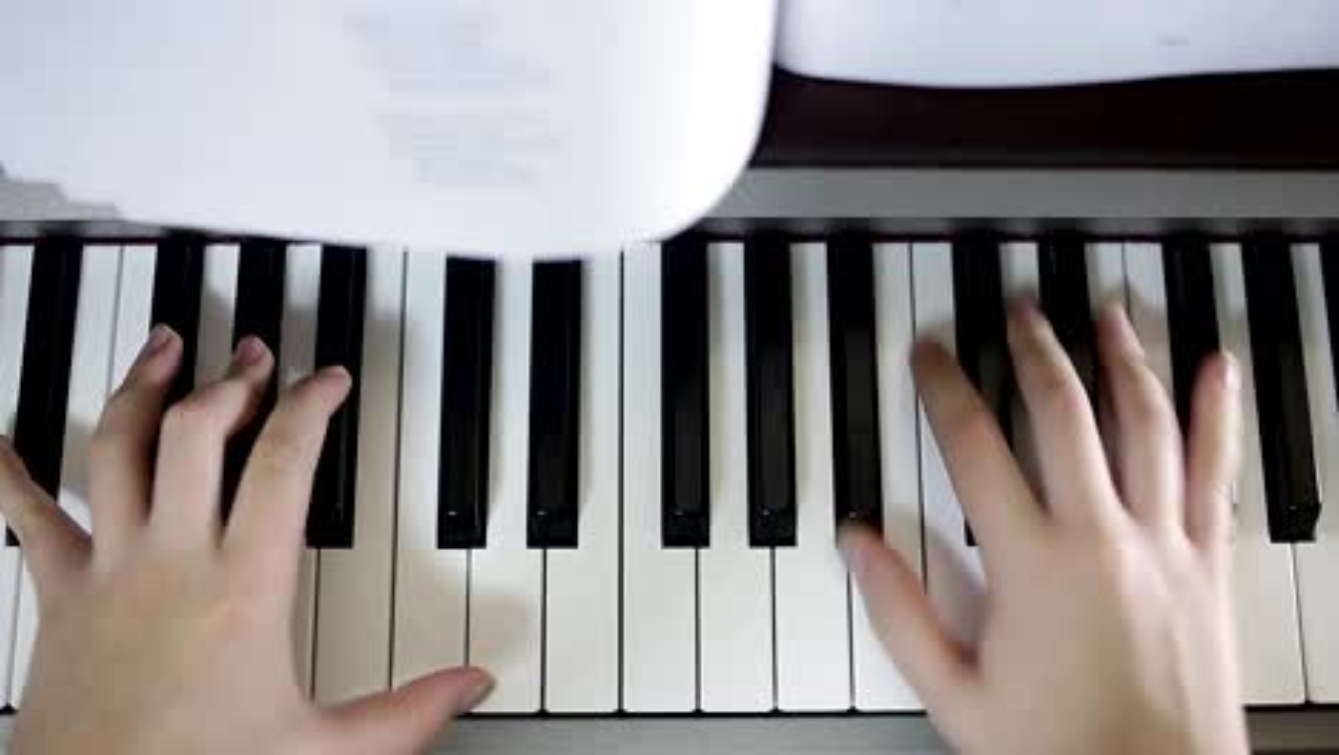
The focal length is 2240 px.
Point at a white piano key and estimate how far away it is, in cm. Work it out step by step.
Pixel: (642, 516)
Edge pixels: (636, 247), (659, 710)
Size in pixels = √((659 - 636)² + (710 - 247)²) = 464 px
Real size ≈ 14.1 cm
Distance = focal length · real size / size in pixels = 2240 · 14.1 / 464 = 68.1 cm
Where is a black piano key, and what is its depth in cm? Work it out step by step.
Pixel: (685, 396)
Edge pixels: (682, 238), (685, 547)
Size in pixels = √((685 - 682)² + (547 - 238)²) = 309 px
Real size ≈ 9.5 cm
Distance = focal length · real size / size in pixels = 2240 · 9.5 / 309 = 68.9 cm
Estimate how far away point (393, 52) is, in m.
0.548
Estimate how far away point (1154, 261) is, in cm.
70.6
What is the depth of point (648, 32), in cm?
54.4
